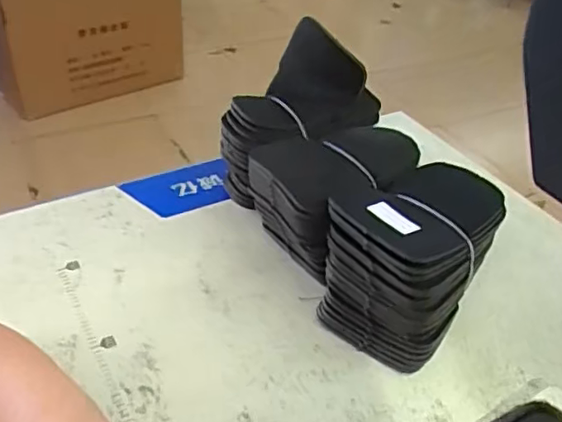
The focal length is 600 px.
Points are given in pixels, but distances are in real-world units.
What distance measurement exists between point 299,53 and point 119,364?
1.109 feet

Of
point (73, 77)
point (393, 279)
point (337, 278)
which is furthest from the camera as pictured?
point (73, 77)

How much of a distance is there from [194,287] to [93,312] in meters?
0.09

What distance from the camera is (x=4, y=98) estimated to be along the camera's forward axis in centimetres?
220.6

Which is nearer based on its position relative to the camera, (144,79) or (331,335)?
(331,335)

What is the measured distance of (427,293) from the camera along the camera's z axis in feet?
1.36

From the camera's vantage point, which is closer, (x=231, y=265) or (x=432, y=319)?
(x=432, y=319)

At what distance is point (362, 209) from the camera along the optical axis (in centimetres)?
46.0

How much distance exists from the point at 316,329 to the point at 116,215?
0.779ft

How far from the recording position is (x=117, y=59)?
2193 millimetres

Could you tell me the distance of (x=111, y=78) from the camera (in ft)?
7.28

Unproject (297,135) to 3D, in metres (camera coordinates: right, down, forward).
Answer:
(0.015, -0.070, 0.557)

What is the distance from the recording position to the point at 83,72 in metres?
2.16

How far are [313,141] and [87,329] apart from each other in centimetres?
25.4

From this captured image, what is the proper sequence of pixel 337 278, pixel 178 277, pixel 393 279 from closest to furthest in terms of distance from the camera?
pixel 393 279
pixel 337 278
pixel 178 277

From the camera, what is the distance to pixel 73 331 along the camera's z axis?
0.47 m

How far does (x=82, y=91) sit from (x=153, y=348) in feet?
6.34

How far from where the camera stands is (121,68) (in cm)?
221.9

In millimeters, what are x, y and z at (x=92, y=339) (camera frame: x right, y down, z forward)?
(-150, 103, 470)

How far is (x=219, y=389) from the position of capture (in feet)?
1.46

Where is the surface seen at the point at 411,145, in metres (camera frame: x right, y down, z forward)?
(0.114, -0.057, 0.524)

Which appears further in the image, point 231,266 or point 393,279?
point 231,266

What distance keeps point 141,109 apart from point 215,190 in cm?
159.0
